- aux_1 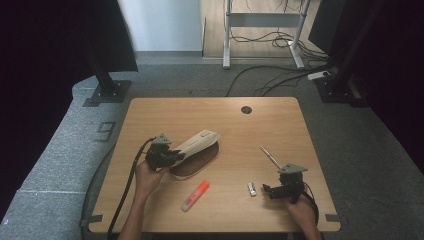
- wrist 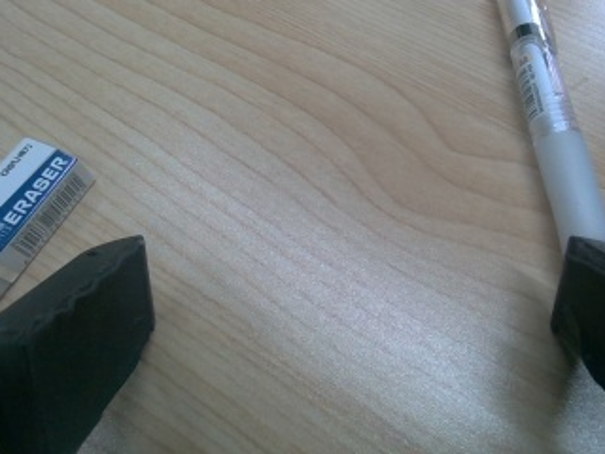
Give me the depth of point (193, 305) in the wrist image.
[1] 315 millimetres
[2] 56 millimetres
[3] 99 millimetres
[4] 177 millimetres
3
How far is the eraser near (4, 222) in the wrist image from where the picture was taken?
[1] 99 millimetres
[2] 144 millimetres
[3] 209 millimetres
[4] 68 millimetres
1
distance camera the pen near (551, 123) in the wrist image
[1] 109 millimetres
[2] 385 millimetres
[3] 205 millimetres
1
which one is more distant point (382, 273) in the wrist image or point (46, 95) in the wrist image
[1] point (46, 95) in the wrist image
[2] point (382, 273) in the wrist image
1
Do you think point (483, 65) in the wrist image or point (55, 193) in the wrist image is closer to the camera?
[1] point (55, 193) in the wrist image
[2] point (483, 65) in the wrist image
1
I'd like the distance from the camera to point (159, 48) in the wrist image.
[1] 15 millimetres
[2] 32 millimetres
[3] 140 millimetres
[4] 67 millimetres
3
